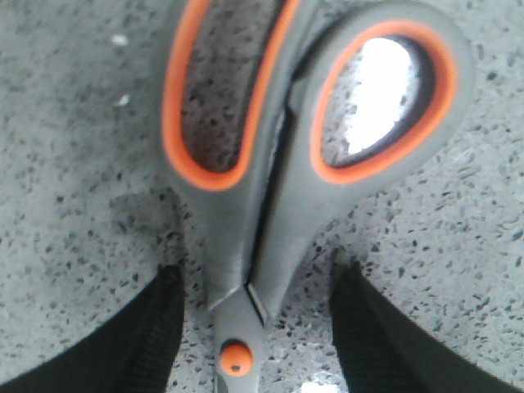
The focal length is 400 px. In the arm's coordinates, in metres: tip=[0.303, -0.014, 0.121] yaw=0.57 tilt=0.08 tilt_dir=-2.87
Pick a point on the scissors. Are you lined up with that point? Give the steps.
Scissors: pixel (269, 204)
Spot straight below the gripper: (262, 282)
Gap right in the picture ≈ 0.001 m
Gap up in the picture ≈ 0.026 m
Picture right, in the arm's axes = (cos(yaw), sin(yaw)) = (cos(0.57), sin(0.57)) = (0.842, 0.540)
Picture up, in the arm's axes = (-sin(yaw), cos(yaw)) = (-0.540, 0.842)
Move = gap right × picture right + gap up × picture up = 0.001 × (0.842, 0.540) + 0.026 × (-0.540, 0.842) = (-0.013, 0.022) m
New position = tip + move = (0.303, -0.014) + (-0.013, 0.022) = (0.290, 0.008) m
Distance to move = √((-0.013)² + 0.022²) = 0.026 m
Lined up (within 0.02 m)? 0.026 ≥ 0.02, so no
